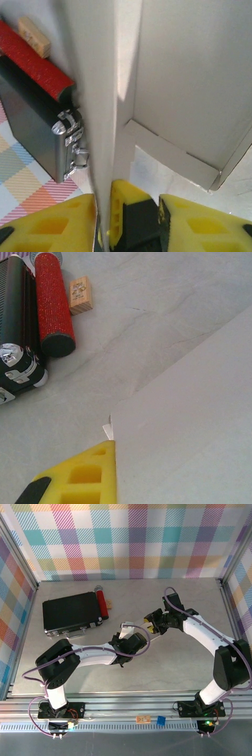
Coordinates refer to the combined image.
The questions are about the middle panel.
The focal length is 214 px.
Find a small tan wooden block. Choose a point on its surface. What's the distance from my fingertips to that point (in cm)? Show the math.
Where the fingertips would meet: pixel (119, 455), depth ≈ 9.3 cm
Small tan wooden block: pixel (79, 294), depth ≈ 28.7 cm
Forward = object depth - fingertip depth = 28.7 - 9.3 = 19.4 cm
Right of the fingertips ≈ -5.2 cm
Down from the fingertips ≈ -14.3 cm
Distance = √(forward² + right² + down²) = √(19.4² + (-5.2)² + (-14.3)²) = 24.7 cm
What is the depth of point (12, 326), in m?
0.208
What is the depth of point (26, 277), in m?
0.287
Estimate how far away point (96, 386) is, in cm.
21.9
